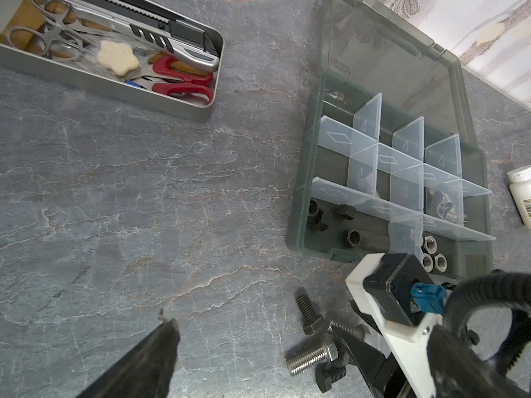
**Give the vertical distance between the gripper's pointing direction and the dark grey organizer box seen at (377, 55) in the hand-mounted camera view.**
up by 90 millimetres

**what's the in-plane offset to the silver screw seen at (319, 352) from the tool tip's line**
right by 20 millimetres, down by 156 millimetres

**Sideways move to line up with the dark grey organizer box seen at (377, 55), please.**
right by 121 millimetres

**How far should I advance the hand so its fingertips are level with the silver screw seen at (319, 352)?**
92 millimetres

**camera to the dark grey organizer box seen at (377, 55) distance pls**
393 millimetres

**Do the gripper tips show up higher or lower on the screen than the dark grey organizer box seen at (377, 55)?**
lower

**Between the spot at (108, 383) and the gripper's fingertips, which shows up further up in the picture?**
the gripper's fingertips

